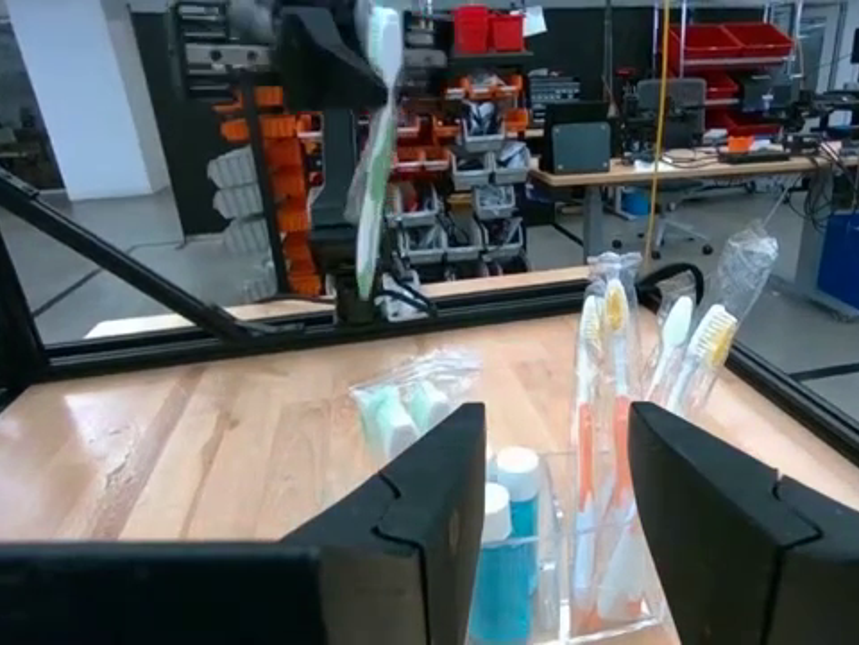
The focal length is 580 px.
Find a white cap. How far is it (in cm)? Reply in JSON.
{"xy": [519, 463], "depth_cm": 30.5}
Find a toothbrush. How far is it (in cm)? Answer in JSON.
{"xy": [591, 312], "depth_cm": 34.3}
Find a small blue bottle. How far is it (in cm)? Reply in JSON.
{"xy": [503, 601], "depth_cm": 29.5}
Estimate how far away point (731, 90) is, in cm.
419.1
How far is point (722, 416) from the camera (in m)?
0.510
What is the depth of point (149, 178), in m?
4.848
